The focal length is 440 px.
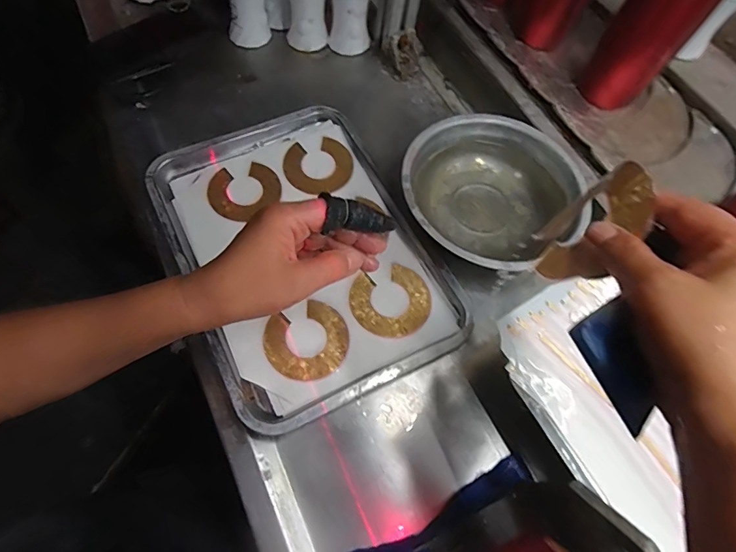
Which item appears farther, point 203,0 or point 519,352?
point 203,0

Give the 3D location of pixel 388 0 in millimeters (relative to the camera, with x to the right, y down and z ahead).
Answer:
(25, -359, 581)

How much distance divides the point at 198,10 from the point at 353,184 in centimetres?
37.2

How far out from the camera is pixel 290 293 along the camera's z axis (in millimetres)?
284

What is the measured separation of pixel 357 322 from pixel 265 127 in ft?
0.90

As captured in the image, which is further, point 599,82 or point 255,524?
point 599,82

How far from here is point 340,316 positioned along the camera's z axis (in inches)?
18.13

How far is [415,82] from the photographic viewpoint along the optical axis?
627mm

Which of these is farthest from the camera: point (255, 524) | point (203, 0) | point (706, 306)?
point (203, 0)

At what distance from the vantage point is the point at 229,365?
0.41m

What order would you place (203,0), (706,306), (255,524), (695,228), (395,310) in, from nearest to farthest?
(706,306), (695,228), (255,524), (395,310), (203,0)

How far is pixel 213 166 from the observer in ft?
1.71

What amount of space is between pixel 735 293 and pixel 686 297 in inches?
0.69

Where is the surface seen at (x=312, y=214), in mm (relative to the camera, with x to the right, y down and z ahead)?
(-38, -40, 292)

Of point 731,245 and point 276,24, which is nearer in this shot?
point 731,245

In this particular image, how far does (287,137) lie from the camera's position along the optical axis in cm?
55.0

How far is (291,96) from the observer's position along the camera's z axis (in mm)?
661

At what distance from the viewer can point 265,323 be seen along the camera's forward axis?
0.44m

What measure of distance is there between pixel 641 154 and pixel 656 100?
0.10 meters

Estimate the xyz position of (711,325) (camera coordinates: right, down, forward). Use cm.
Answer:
(14.7, 2.1, 20.5)

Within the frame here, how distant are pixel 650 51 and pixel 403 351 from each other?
0.45 m

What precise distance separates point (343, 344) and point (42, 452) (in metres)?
1.23

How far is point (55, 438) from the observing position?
114.4 centimetres
